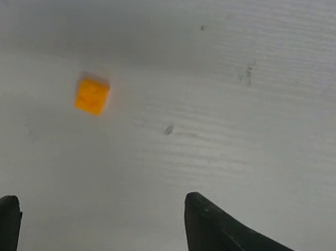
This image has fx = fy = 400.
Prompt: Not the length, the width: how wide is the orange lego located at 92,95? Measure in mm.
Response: 19 mm.

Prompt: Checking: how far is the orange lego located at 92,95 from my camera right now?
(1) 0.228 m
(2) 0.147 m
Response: (1) 0.228 m

